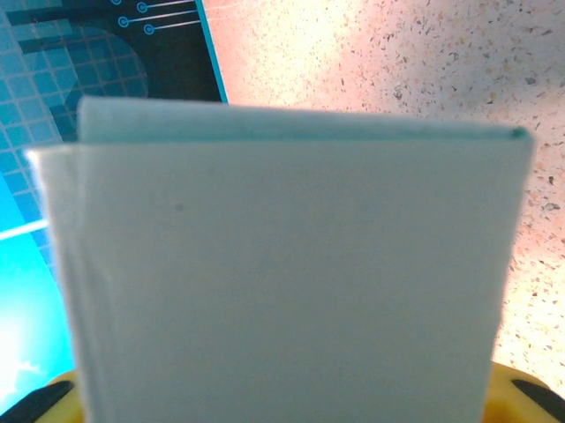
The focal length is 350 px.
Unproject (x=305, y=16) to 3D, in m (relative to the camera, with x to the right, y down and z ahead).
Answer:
(0.018, -0.165, 0.285)

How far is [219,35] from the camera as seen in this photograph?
0.539 metres

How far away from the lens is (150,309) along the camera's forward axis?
0.159 feet

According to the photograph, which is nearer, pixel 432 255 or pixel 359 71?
pixel 432 255

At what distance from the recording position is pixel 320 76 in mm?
294

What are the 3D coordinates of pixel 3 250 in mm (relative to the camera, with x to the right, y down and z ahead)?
(-495, 63, 602)

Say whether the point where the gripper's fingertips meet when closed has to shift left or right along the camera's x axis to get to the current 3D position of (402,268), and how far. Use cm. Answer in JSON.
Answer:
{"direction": "right", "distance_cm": 1.6}

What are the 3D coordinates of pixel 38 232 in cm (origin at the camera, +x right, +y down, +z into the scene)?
(-44.4, 3.1, 61.9)

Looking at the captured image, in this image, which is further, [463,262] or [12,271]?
[12,271]

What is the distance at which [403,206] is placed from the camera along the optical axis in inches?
1.91

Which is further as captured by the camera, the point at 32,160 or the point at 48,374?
the point at 48,374

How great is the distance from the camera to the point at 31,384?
66.0 cm

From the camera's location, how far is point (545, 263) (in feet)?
0.520

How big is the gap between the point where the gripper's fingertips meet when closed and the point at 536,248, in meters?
0.136

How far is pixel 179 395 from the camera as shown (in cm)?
5.1

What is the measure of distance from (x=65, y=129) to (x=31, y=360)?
17.50 inches

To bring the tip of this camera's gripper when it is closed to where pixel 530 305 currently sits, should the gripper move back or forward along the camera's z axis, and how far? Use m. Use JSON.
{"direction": "forward", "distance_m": 0.080}

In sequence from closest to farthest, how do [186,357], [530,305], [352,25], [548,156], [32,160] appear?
1. [186,357]
2. [548,156]
3. [530,305]
4. [352,25]
5. [32,160]

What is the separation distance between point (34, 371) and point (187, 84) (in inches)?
24.80

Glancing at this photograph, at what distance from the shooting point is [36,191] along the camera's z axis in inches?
24.31

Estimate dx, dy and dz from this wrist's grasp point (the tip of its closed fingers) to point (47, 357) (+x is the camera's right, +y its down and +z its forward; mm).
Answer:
(-460, 242, 569)

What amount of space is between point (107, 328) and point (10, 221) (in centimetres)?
72.7

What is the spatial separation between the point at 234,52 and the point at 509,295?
0.458 m

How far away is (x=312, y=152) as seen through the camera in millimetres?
46

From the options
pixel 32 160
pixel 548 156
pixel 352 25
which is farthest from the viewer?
pixel 32 160

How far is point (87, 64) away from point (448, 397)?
73.1 centimetres

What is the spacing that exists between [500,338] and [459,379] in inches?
6.92
